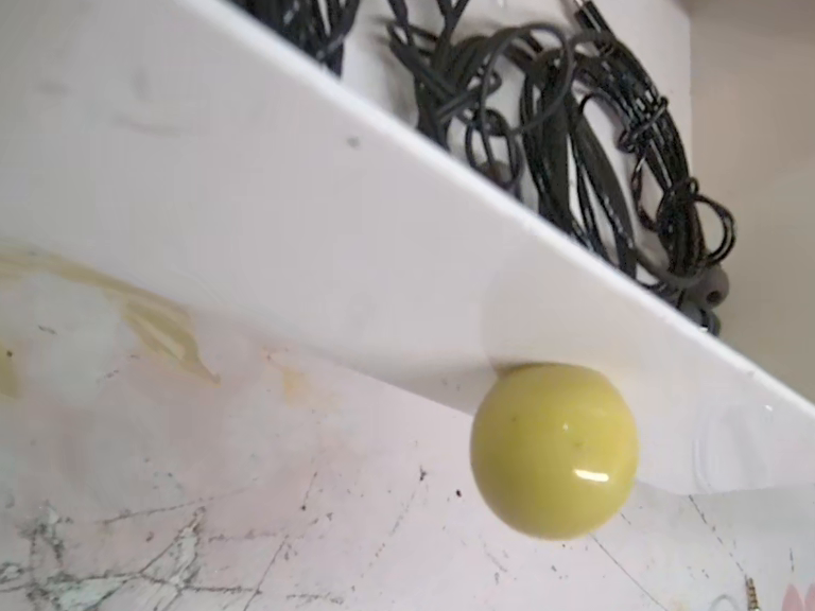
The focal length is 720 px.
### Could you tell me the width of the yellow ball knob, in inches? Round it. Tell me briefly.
The physical width of the yellow ball knob comes out to 1 inch.

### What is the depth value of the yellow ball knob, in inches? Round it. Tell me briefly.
The distance from the camera to the yellow ball knob is 4 inches.

